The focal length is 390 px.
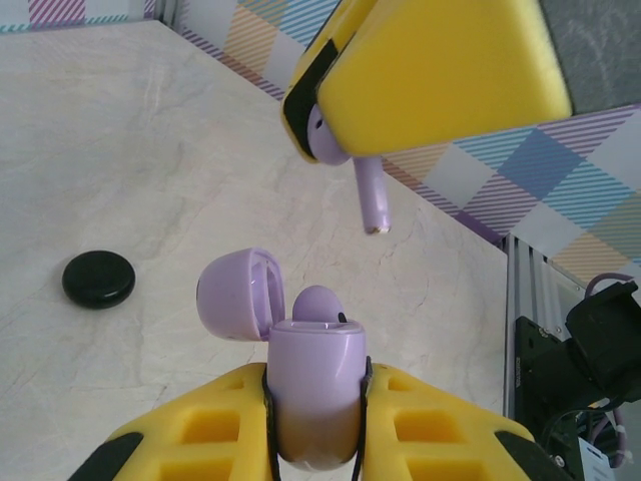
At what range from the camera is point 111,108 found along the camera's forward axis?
45.9 cm

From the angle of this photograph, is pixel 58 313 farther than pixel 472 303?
No

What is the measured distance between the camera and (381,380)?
82mm

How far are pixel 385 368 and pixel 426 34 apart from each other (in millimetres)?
66

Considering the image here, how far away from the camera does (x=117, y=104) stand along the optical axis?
46.8 cm

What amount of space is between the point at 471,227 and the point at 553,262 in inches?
5.89

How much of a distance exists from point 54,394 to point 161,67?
48.0 cm

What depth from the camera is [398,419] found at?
0.070 m

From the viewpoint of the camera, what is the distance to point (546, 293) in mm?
600

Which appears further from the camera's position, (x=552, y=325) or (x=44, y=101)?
(x=552, y=325)

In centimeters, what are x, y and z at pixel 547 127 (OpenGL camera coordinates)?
(35.1, 17.2, -58.8)

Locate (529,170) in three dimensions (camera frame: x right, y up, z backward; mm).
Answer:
(345, 114, -628)

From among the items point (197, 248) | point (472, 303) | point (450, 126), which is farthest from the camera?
point (472, 303)

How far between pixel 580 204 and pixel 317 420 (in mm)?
702

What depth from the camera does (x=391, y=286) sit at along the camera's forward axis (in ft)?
1.495

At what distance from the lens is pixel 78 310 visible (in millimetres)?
287

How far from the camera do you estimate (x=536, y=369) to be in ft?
1.394

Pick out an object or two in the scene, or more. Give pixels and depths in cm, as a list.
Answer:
- table (120,150): 41.7 cm
- lilac charging case (312,366): 7.3 cm
